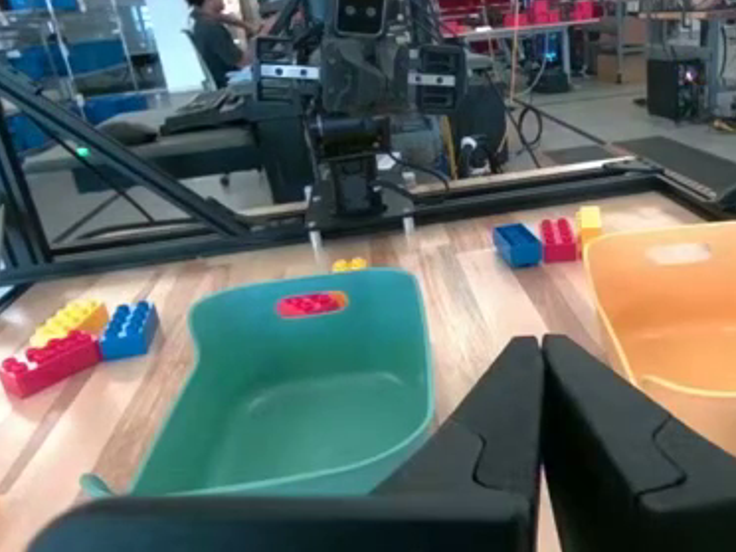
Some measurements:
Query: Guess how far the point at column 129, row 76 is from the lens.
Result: roughly 488.3 cm
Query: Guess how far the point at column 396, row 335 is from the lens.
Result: roughly 43.4 cm
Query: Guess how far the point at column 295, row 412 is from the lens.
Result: roughly 43.1 cm
